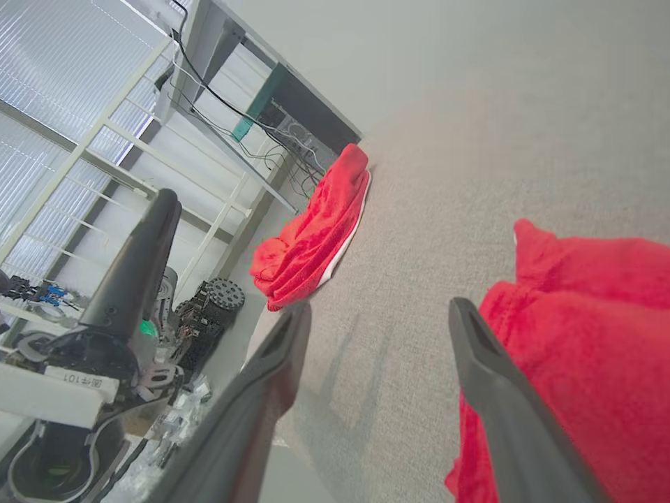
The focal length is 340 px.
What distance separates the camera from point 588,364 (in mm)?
103

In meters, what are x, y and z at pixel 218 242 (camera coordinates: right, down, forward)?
(-0.873, -0.062, 2.754)

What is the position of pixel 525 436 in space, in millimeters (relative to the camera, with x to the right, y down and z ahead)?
(35, 34, 58)

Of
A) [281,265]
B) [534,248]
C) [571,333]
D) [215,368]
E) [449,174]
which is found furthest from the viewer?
[215,368]

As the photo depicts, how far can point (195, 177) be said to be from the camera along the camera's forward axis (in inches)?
105.54

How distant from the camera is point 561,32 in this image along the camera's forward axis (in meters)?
0.285

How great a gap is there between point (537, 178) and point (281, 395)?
209 mm

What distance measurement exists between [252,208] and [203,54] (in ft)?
5.562

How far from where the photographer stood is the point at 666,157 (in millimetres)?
150

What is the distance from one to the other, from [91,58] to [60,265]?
4.176ft

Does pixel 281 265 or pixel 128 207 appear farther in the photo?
pixel 128 207

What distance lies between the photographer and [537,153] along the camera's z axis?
223 mm

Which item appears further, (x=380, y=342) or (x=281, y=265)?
(x=281, y=265)

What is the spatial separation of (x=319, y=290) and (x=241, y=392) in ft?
1.066

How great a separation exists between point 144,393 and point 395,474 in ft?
0.497

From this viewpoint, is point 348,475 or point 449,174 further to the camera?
point 449,174

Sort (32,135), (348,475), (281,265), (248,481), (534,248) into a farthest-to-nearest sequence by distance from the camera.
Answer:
(32,135) → (281,265) → (348,475) → (534,248) → (248,481)

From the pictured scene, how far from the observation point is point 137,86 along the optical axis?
95.27 inches

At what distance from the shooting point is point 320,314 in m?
0.366

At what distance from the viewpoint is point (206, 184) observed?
2714 millimetres

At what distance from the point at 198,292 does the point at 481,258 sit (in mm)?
1933

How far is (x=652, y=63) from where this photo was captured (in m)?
0.186

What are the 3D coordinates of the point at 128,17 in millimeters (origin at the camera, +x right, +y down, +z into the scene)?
(-1282, -1453, 2363)
